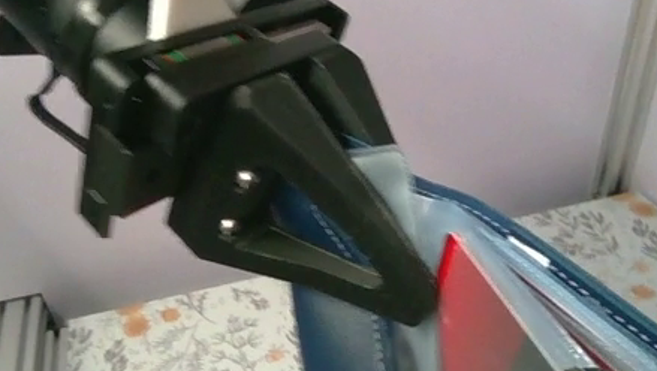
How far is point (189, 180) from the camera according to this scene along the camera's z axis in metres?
0.195

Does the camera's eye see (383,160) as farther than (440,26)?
No

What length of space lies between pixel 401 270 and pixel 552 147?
693 millimetres

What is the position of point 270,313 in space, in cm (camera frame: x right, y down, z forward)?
(-6.5, 13.9, 69.8)

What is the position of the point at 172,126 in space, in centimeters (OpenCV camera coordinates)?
(-4.2, -1.6, 16.7)

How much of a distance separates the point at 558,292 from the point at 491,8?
58.4 centimetres

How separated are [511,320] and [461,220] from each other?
0.029m

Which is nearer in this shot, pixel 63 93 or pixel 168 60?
pixel 168 60

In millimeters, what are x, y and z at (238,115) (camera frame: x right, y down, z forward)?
(-25, -19, 173)

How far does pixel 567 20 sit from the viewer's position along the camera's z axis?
0.724 m

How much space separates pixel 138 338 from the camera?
67.4 cm

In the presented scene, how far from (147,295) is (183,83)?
655 mm

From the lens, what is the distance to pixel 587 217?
2.646ft

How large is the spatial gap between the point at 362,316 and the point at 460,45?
0.552 meters

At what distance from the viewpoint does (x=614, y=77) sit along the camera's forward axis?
2.586ft

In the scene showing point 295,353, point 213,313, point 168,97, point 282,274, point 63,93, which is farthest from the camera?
point 213,313

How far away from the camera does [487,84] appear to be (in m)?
0.740

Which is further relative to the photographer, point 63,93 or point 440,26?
point 440,26

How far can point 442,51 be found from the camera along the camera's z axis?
0.698 meters

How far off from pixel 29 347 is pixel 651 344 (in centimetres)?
66.8

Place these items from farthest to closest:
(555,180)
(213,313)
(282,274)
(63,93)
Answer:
(555,180) > (213,313) > (63,93) > (282,274)

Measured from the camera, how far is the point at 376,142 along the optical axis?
0.192 metres

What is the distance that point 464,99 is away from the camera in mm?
741
